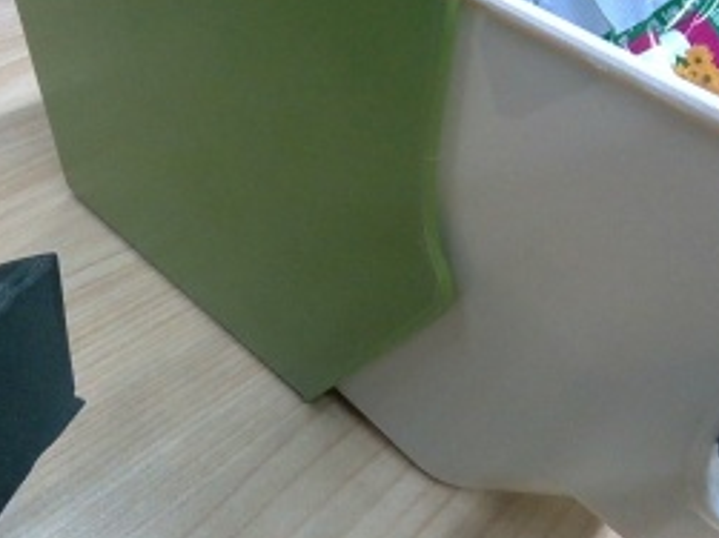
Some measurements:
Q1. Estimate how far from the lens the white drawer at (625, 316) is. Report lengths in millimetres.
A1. It's about 79 mm away.

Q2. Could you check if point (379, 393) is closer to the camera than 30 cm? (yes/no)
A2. yes

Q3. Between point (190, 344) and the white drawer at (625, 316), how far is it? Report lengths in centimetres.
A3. Straight line: 12 cm.

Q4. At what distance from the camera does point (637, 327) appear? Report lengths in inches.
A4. About 3 in from the camera.

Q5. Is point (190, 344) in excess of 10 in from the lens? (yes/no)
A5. no

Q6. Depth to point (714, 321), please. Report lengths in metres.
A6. 0.07 m.

